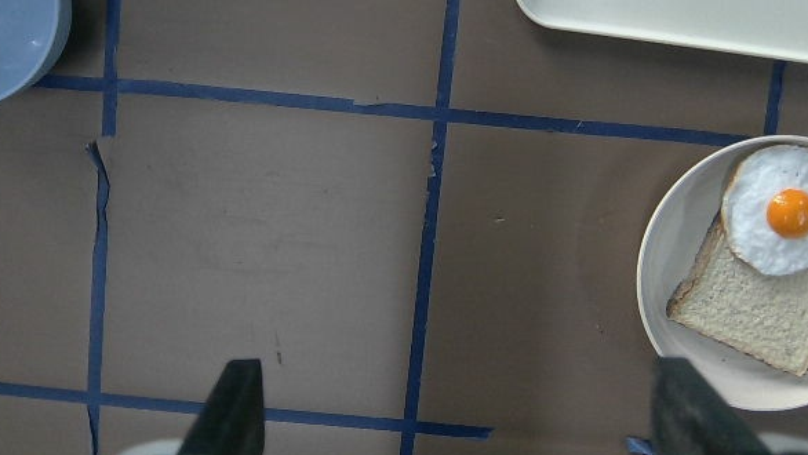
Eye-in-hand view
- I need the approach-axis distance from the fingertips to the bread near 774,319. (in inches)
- 11 inches
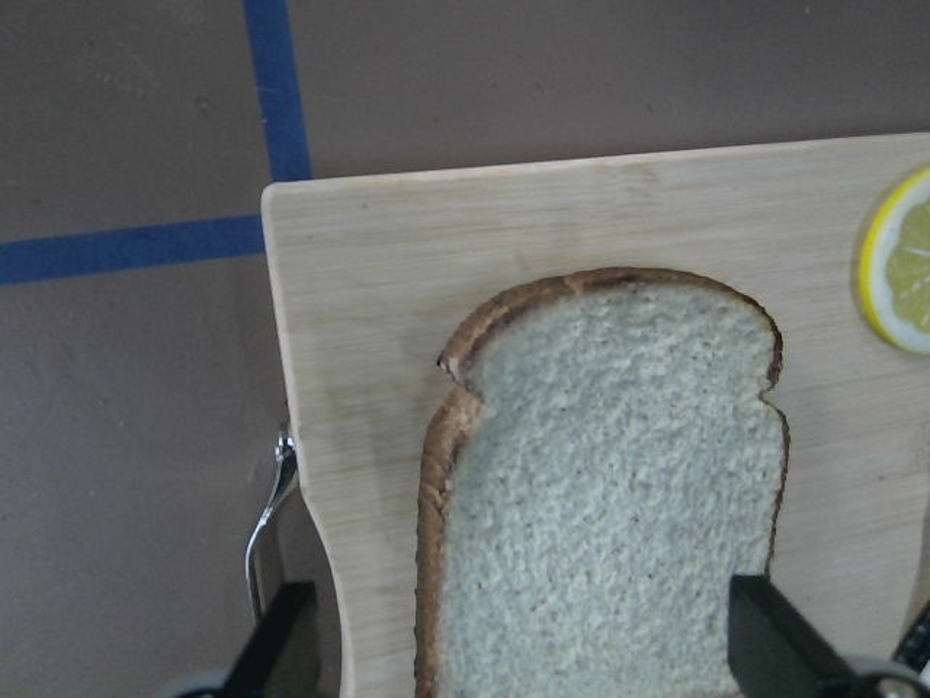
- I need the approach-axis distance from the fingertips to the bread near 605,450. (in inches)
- 1 inch
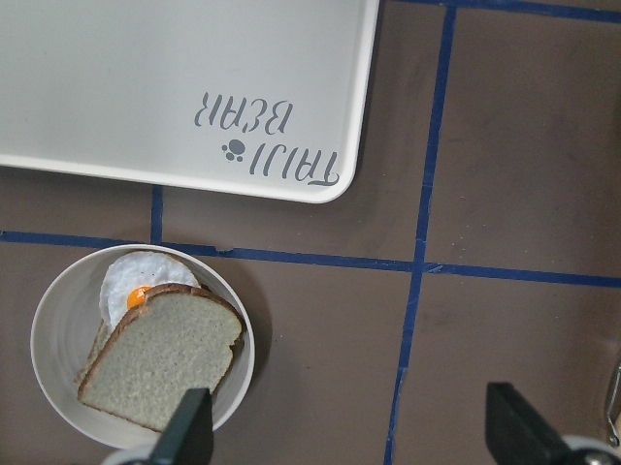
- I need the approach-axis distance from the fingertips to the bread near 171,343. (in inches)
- 9 inches
